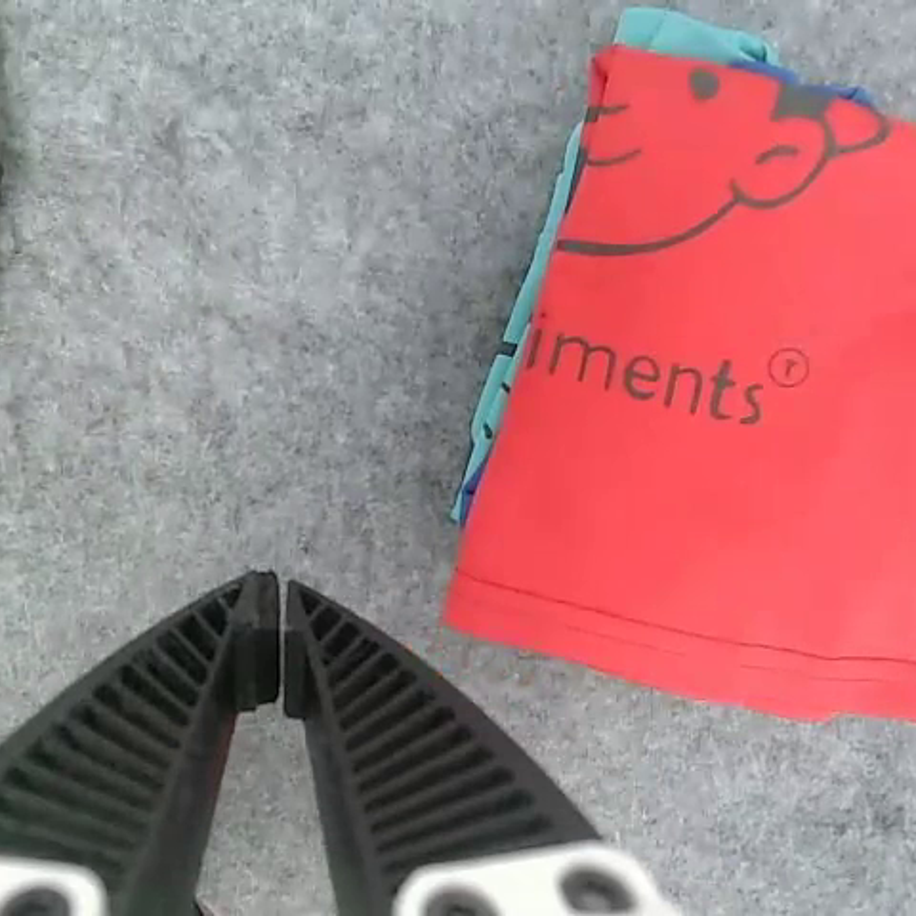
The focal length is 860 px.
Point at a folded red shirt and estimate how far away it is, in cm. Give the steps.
Location: (701, 380)
Endpoints: (670, 692), (816, 85)
Apparent size = √((816 - 670)² + (692 - 85)²) = 624 px
Physical size ≈ 17.4 cm
Distance = focal length × physical size / apparent size = 860 × 17.4 / 624 = 24.0 cm
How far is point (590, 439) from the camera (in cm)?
24.6
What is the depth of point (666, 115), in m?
0.233
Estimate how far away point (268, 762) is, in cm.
28.3
